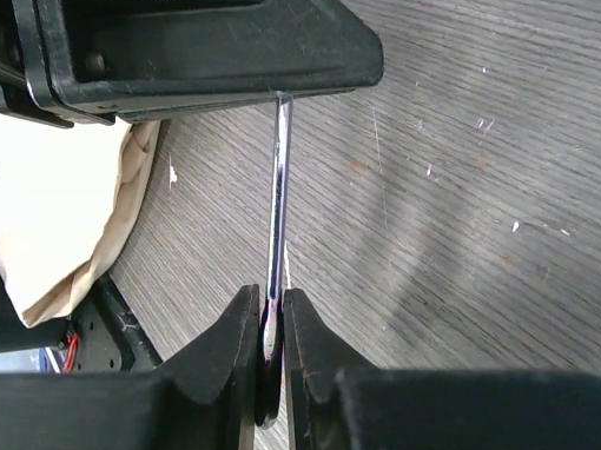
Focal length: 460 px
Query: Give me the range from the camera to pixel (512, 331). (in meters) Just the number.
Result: 0.140
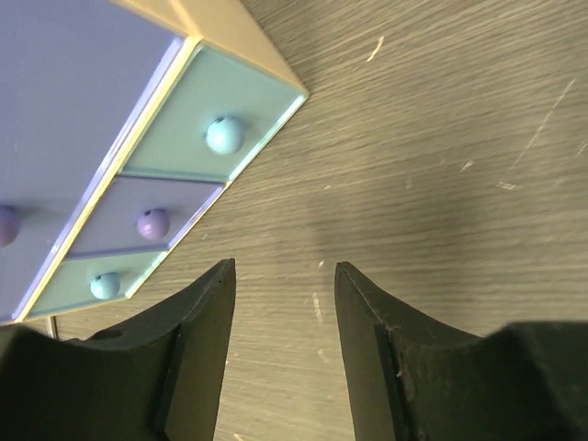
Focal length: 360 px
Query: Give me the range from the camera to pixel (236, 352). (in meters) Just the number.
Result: 0.236
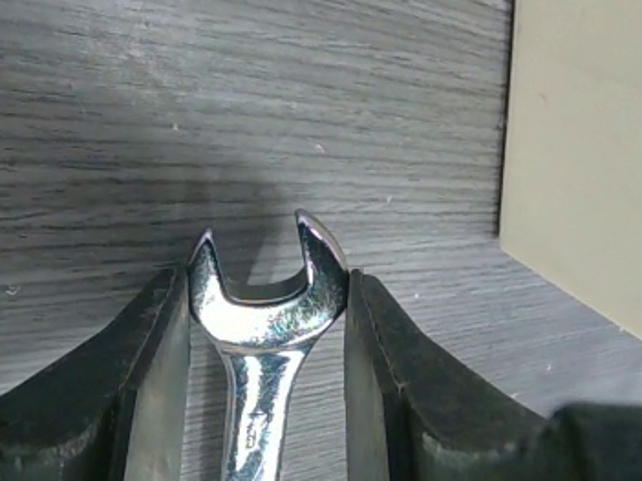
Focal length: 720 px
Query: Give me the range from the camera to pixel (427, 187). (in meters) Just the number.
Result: 0.185
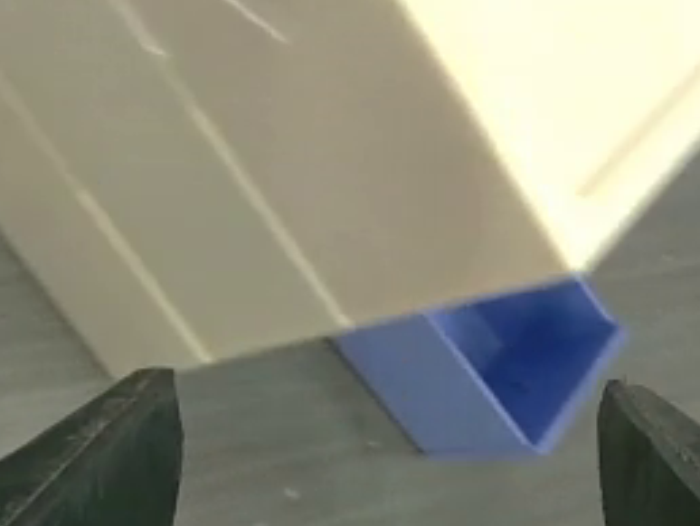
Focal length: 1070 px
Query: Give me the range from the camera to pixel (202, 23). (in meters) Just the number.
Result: 0.234
